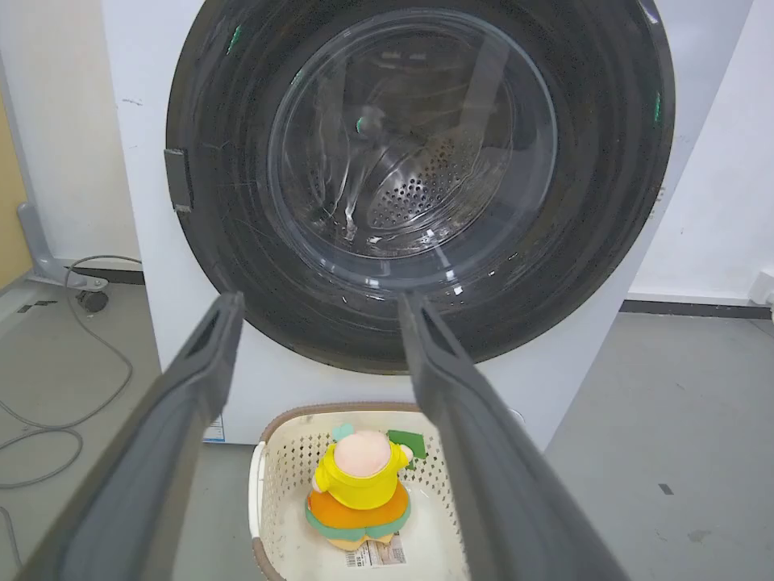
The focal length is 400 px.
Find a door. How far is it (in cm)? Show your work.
Pixel: (607, 201)
Edges: (168, 187), (658, 187)
Span in pixels = 658 - 168 = 490 px
Real span ≈ 49.1 cm
Distance = focal length * real span / span in pixels = 400 * 49.1 / 490 = 40.1 cm
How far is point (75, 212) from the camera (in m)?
1.021
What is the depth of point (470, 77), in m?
0.398
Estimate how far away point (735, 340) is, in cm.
102.1
